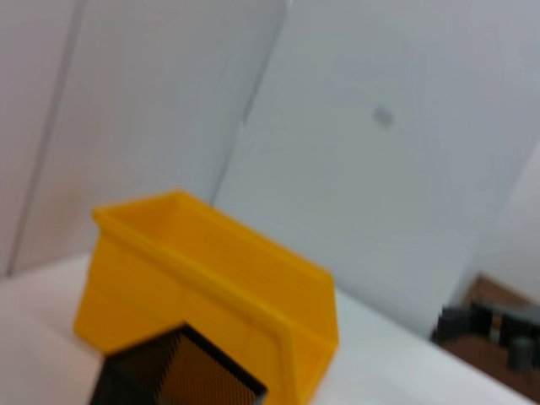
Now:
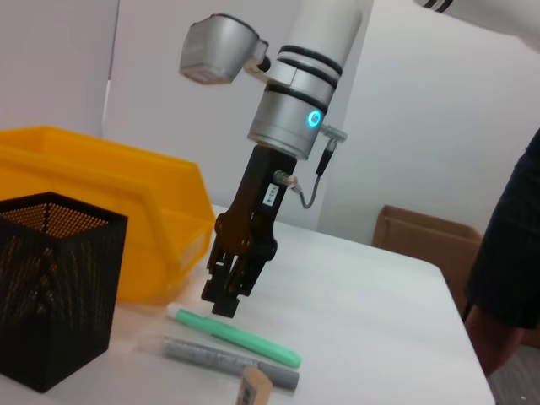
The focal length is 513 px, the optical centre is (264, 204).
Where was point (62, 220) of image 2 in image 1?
[191, 358]
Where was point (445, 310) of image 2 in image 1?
out of view
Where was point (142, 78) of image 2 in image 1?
[277, 130]
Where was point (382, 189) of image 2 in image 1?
[480, 255]
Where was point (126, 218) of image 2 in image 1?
[266, 389]
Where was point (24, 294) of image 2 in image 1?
out of view
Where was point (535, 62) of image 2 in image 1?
out of view
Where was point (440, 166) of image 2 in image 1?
out of view
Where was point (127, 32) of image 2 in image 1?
[275, 81]
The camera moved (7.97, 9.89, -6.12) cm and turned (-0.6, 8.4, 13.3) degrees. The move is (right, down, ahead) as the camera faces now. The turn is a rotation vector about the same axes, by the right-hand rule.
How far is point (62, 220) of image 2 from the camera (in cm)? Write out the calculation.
Same point in image 1: (191, 358)
Lens distortion: small
With the camera's turn undone = (191, 358) rotated by (0.6, -8.4, -13.3) degrees = (151, 378)
Shift in y = 378 - 220 = 158 px
Pixels from centre = 378 - 204 = 174 px
Depth = (focal length * move down - pixels from centre * move ahead) / shift = (513 * 9.89 - 174 * (-6.12)) / 158 = (5073.57 - (-1064.88)) / 158 = 6138.45 / 158 = 38.9 cm
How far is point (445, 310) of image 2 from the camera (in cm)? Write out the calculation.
Same point in image 1: out of view, so can't triangulate
Estimated depth: about 63.1 cm
